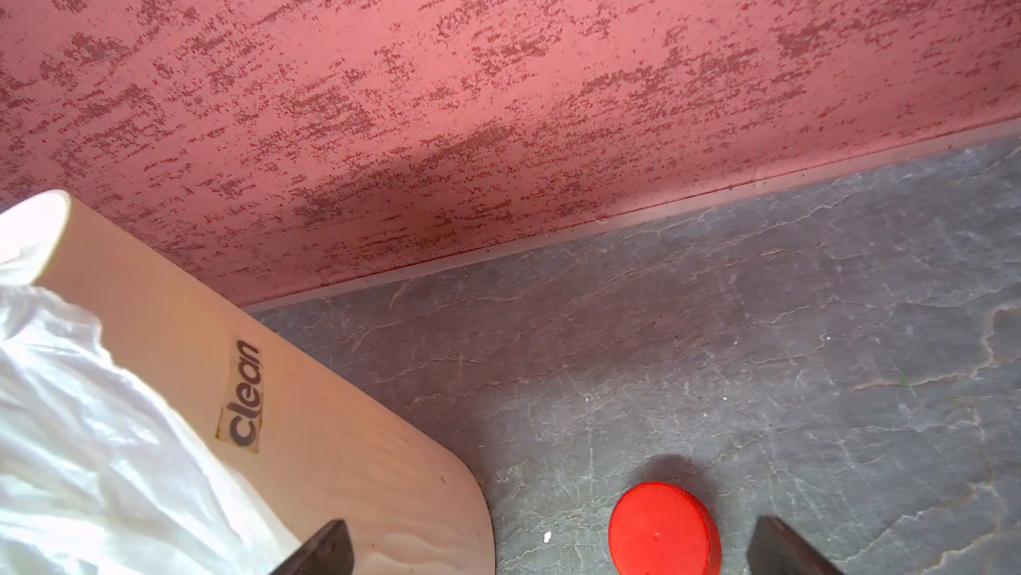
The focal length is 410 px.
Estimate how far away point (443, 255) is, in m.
0.559
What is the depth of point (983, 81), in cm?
32.8
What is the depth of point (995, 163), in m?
0.320
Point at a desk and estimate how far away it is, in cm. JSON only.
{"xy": [856, 334], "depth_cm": 30.1}
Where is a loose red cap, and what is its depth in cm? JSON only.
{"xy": [663, 544], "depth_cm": 25.8}
